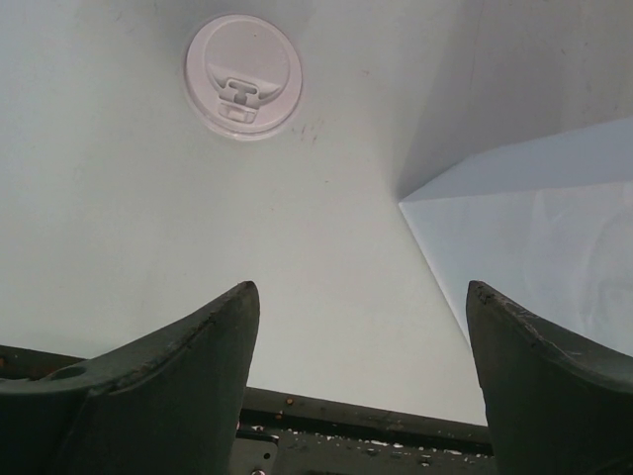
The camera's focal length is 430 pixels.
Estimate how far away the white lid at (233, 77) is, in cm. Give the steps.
Real size: about 7.8 cm
Edge pixels: (185, 77), (301, 77)
Apparent size = 301 - 185 = 116 px
Depth = focal length * real size / apparent size = 430 * 7.8 / 116 = 28.9 cm
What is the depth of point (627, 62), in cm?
54.6
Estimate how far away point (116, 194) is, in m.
0.365
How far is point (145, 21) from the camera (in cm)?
36.3
